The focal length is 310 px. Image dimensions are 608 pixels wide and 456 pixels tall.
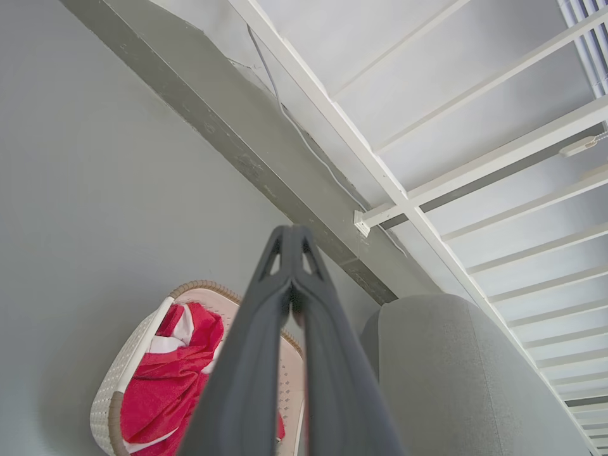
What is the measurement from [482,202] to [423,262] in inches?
14.27

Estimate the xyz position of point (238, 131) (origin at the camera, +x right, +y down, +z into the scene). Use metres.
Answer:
(-0.158, -0.233, 0.725)

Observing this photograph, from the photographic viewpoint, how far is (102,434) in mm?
289

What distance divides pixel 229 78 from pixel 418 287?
991mm

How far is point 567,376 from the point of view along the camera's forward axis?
1.426 metres

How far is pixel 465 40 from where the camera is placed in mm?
841

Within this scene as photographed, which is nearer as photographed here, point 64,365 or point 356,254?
point 64,365

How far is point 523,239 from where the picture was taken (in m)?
1.079

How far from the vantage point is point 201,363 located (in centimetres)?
43.4

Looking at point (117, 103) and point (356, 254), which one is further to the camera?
point (356, 254)

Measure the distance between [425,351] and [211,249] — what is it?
494mm

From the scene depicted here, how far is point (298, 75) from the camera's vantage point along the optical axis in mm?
729

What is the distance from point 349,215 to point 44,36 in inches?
34.26

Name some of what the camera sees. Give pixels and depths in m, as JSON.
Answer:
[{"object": "basket", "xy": [127, 372], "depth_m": 0.292}]

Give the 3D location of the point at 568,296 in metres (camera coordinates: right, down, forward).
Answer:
(0.951, 0.245, 1.161)

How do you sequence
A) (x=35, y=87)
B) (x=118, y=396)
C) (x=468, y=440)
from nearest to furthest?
(x=118, y=396), (x=35, y=87), (x=468, y=440)

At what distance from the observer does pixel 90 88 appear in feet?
1.774

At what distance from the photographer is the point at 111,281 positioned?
0.444 meters
